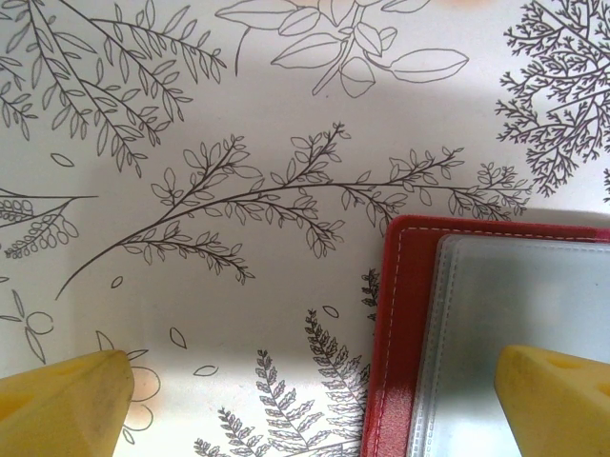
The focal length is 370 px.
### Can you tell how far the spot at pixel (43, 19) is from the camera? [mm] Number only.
88

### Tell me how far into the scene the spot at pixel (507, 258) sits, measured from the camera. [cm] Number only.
9.5

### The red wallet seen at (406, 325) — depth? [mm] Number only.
102

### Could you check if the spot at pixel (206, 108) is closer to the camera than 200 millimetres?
Yes.

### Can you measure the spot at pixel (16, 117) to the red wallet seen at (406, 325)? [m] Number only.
0.113

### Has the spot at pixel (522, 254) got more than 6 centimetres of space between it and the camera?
Yes.

